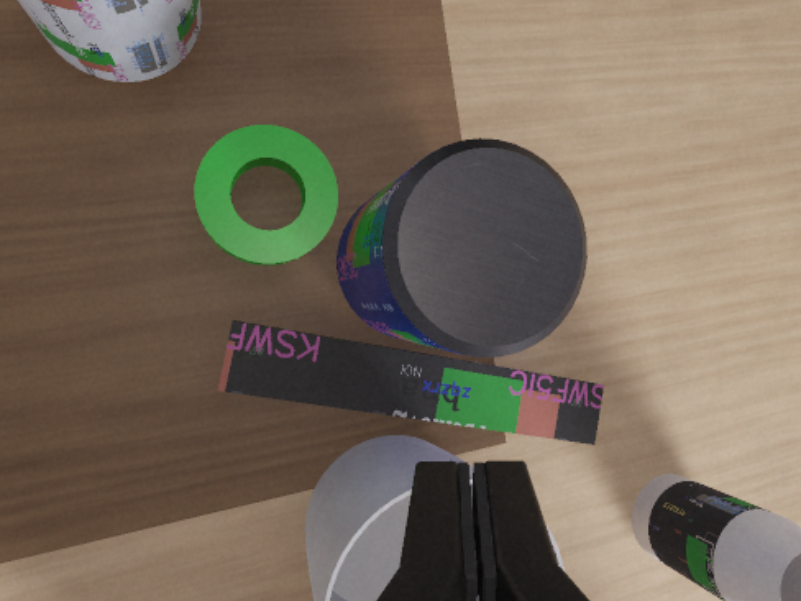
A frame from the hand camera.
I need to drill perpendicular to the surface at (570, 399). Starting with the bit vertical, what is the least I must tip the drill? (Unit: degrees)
0

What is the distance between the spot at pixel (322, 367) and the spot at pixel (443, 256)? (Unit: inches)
4.4

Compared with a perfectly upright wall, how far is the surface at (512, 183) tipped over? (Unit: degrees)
90

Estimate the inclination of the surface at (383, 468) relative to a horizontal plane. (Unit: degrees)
88

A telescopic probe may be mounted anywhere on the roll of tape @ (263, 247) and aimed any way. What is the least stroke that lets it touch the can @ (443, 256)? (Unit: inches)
0.3

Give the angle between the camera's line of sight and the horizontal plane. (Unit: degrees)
76

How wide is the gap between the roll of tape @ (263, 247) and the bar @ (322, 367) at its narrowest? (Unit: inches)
1.1

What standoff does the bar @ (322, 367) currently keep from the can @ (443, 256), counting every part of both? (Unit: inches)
0.2

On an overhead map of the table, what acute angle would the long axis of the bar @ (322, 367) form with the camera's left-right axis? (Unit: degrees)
11

